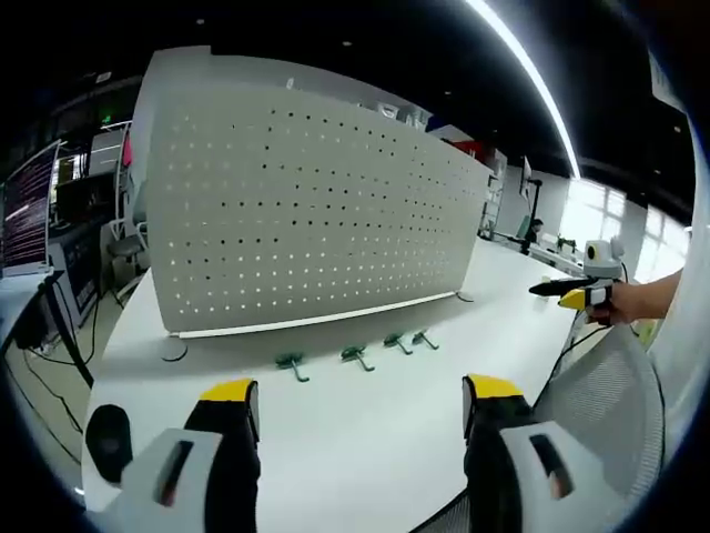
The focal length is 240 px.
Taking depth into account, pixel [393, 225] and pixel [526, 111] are 385.1 cm apart.
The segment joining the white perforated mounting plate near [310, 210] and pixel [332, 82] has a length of 301.9 cm.
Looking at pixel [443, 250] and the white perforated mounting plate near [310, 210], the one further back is pixel [443, 250].
